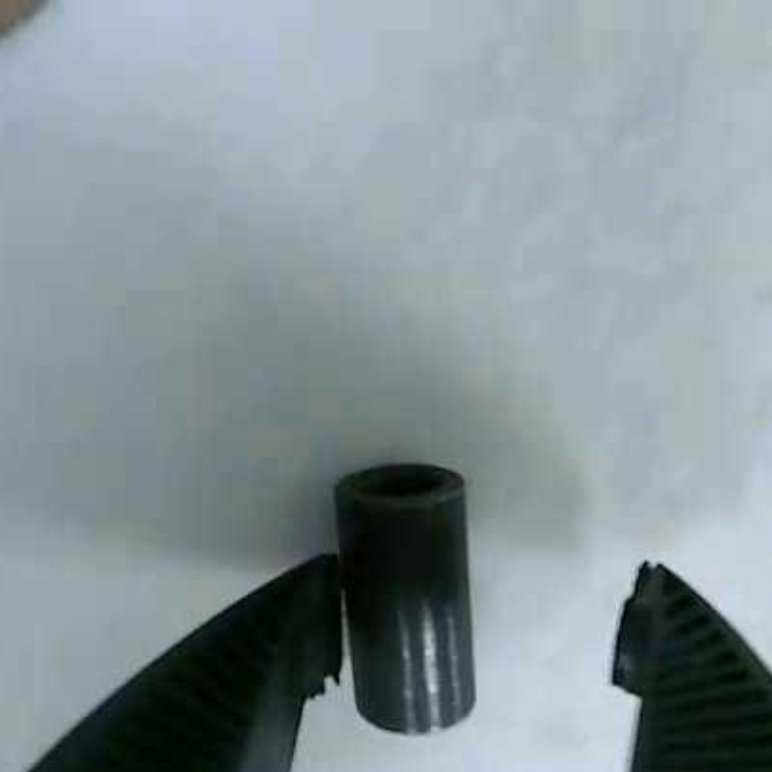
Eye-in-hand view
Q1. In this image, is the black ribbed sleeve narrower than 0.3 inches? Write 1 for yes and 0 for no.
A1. 0

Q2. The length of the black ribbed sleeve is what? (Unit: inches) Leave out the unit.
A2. 1.6

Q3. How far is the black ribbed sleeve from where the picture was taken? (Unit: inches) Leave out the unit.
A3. 4.8

